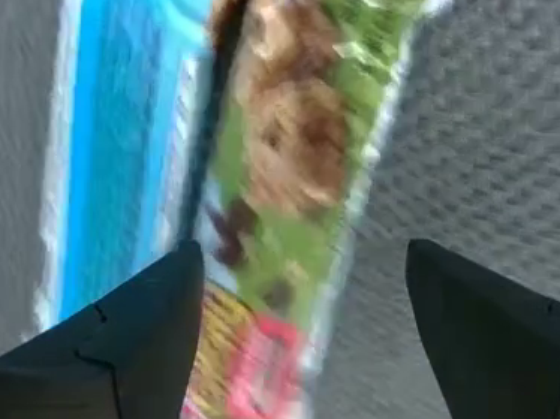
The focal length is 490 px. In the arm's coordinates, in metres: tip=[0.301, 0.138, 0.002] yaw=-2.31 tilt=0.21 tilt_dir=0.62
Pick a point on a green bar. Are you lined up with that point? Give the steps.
Green bar: pixel (309, 201)
Where the gripper would land: (317, 268)
Error right in the image: about -0.002 m
Error up in the image: about 0.018 m
Image right, in the arm's axes = (cos(yaw), sin(yaw)) = (cos(-2.31), sin(-2.31)) = (-0.674, -0.739)
Image up, in the arm's axes = (-sin(yaw), cos(yaw)) = (0.739, -0.674)
Move = error right * image right + error up * image up = -0.002 * (-0.674, -0.739) + 0.018 * (0.739, -0.674) = (0.015, -0.011) m
New position = tip + move = (0.301, 0.138) + (0.015, -0.011) = (0.316, 0.127) m
Distance to move = sqrt(0.015^2 + (-0.011)^2) = 0.019 m
Lined up (within 0.02 m)? 0.019 < 0.02, so yes
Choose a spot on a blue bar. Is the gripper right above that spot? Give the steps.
Blue bar: pixel (131, 126)
Where the gripper would land: (317, 268)
Error right in the image: about -0.041 m
Error up in the image: about 0.030 m
Image right, in the arm's axes = (cos(yaw), sin(yaw)) = (cos(-2.31), sin(-2.31)) = (-0.674, -0.739)
Image up, in the arm's axes = (-sin(yaw), cos(yaw)) = (0.739, -0.674)
Move = error right * image right + error up * image up = -0.041 * (-0.674, -0.739) + 0.030 * (0.739, -0.674) = (0.050, 0.010) m
New position = tip + move = (0.301, 0.138) + (0.050, 0.010) = (0.351, 0.148) m
Distance to move = sqrt(0.050^2 + 0.010^2) = 0.051 m
Lined up (within 0.02 m)? 0.051 >= 0.02, so no
